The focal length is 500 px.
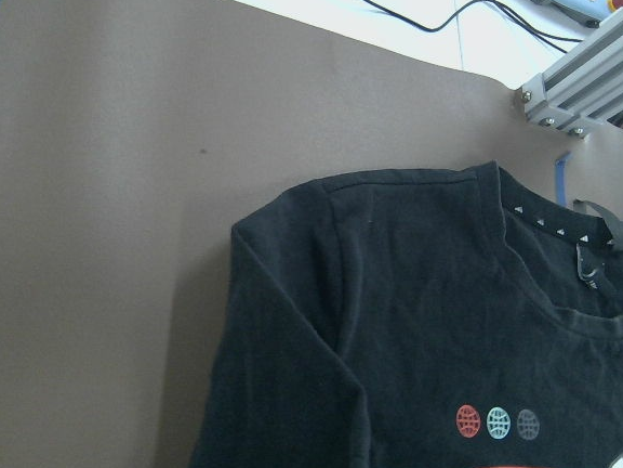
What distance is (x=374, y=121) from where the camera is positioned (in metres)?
0.34

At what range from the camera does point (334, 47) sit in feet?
1.16

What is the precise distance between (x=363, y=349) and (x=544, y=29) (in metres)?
0.56

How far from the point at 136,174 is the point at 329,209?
0.11m

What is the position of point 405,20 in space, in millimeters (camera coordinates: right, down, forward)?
(102, -233, 550)

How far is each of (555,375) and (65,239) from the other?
0.30 m

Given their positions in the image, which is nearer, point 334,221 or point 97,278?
point 97,278

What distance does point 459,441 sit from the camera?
282mm

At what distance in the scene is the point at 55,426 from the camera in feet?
0.71

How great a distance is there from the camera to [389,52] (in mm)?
372

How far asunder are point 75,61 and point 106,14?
0.04 m

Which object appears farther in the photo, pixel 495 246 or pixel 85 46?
pixel 495 246

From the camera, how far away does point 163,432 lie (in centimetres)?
23.1

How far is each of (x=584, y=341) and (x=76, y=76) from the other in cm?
36.2

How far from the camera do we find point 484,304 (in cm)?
32.3

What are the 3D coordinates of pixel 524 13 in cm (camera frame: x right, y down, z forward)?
(27.3, -28.2, 64.0)

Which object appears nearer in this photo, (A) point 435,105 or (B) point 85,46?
(B) point 85,46

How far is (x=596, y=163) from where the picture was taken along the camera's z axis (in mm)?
422

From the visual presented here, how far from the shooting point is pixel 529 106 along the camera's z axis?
395mm

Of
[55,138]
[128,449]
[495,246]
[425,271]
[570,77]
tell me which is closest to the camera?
[128,449]

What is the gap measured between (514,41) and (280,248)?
1.602 ft

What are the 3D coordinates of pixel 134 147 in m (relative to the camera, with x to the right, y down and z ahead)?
(-0.095, -0.046, 0.273)

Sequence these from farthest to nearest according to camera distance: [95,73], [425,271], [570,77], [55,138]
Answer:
[570,77], [425,271], [95,73], [55,138]
